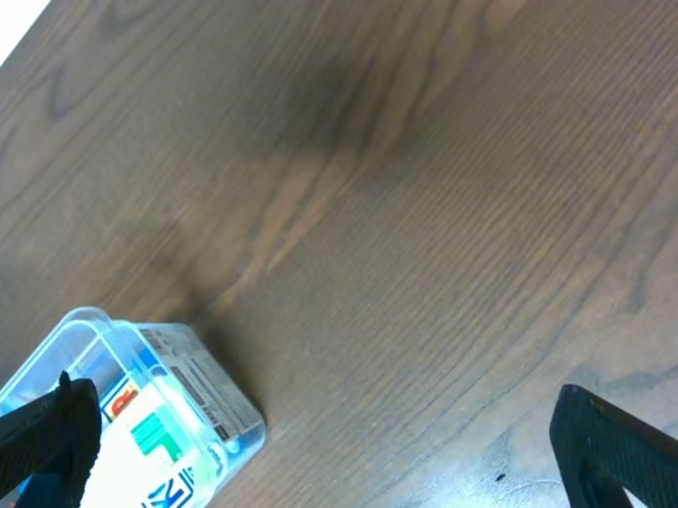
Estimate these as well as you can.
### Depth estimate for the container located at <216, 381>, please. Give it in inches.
around 12.2 inches

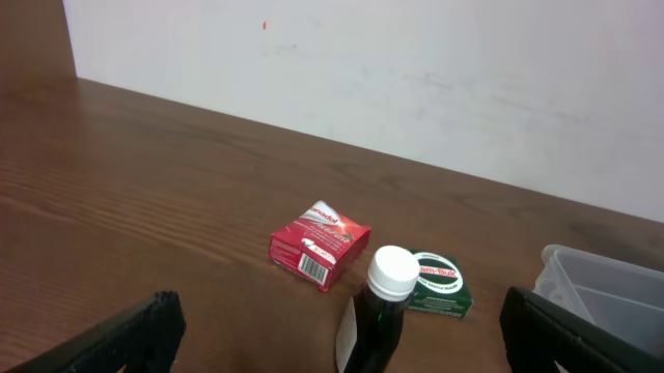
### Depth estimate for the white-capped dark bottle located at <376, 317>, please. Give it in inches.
around 8.3 inches

